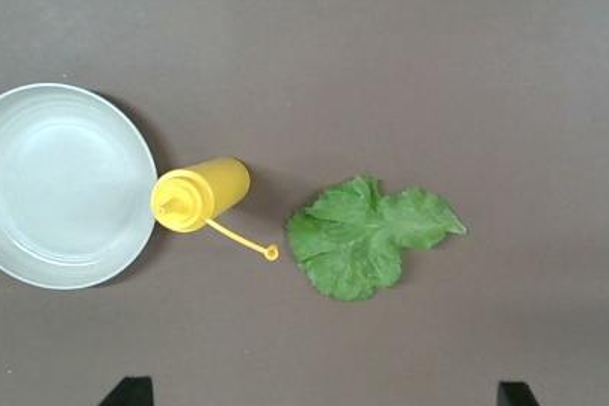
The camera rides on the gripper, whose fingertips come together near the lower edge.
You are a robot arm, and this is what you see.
In the gripper's frame of reference, is the yellow squeeze bottle up or down from the jaws' axis, and how much? A rough figure will do.
Answer: up: 2 cm
pointing line of jaws within 1.8 cm of the green lettuce leaf
True or false?
Answer: false
What forward distance along the tool axis separates the fingertips from the green lettuce leaf? A rough figure will do.
Answer: roughly 40 cm
In this wrist-cam shot, is the yellow squeeze bottle right of the fingers? True or false?
Answer: false
Where along the depth axis is the yellow squeeze bottle, counting from the camera? A rough figure will do.
Answer: roughly 42 cm
